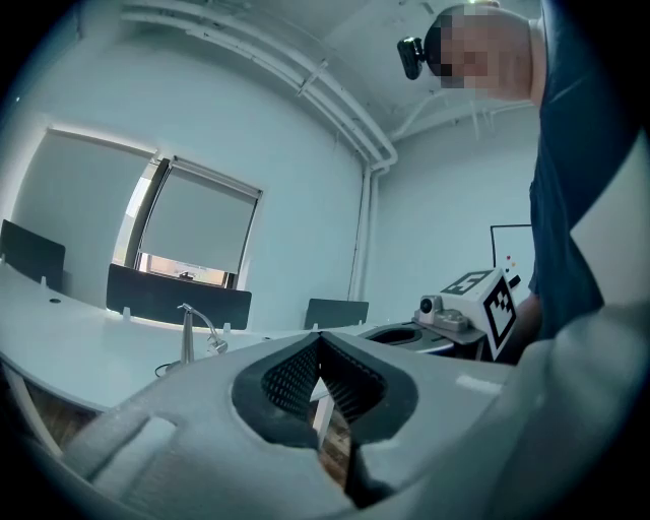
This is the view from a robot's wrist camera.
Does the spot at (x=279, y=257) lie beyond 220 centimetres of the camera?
No.
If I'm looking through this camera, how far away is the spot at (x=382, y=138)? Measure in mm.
Depth: 1453 millimetres.
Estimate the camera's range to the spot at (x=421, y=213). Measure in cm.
148.7 centimetres.
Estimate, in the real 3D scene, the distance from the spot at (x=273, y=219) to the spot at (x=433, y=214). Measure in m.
1.570 metres or so.
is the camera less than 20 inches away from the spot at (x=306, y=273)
No.
